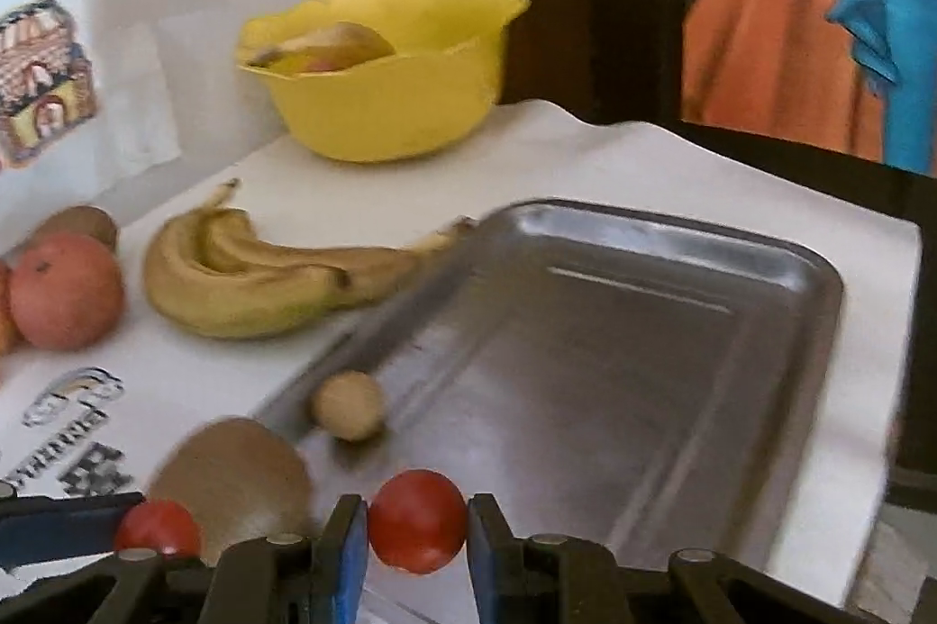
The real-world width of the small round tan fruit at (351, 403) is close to 0.030 m.
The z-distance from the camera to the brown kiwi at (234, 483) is 0.213 m.
